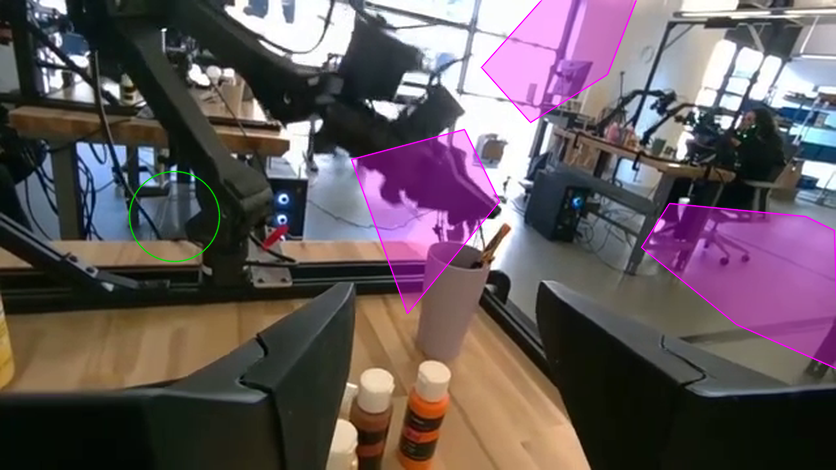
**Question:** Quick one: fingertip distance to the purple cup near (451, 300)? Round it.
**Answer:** 39 centimeters

